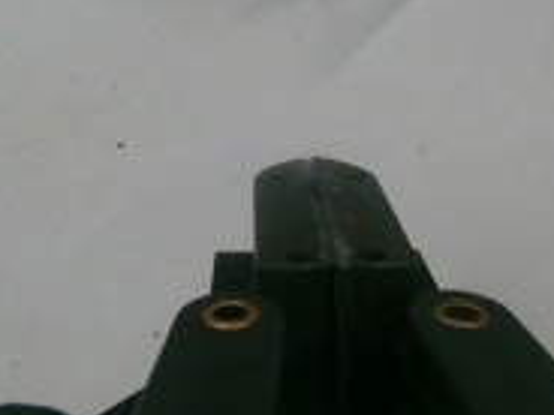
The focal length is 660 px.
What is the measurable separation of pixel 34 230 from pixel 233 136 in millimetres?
54

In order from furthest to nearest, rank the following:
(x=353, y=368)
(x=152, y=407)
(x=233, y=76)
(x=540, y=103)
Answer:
(x=233, y=76) > (x=540, y=103) > (x=353, y=368) > (x=152, y=407)

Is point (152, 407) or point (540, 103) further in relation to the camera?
point (540, 103)

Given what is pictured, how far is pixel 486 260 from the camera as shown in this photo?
133 mm

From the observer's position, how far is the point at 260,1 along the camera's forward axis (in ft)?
0.641

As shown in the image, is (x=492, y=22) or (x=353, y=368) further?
(x=492, y=22)

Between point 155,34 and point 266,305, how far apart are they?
13.3 cm

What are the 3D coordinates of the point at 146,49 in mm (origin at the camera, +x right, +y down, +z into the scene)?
(-38, -45, 192)

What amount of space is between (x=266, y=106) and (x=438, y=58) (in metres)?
0.045

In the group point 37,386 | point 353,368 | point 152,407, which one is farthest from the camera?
point 37,386

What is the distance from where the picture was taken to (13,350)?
140mm

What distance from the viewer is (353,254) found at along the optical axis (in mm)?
93

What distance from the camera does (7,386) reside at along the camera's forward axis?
0.135 meters

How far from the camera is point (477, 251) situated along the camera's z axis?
0.441 feet

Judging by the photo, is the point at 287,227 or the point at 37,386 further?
the point at 37,386

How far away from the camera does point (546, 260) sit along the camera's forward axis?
131 millimetres

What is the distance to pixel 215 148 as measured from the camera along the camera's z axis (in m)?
0.164

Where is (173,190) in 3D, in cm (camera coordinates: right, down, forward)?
(-2.5, -0.4, 15.9)

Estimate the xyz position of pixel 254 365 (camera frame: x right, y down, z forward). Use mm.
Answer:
(-2, 17, 70)

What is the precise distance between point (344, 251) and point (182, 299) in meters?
0.057

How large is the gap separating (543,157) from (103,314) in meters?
0.102

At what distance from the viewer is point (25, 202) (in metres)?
0.165

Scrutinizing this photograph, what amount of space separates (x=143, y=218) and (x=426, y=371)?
9.7cm
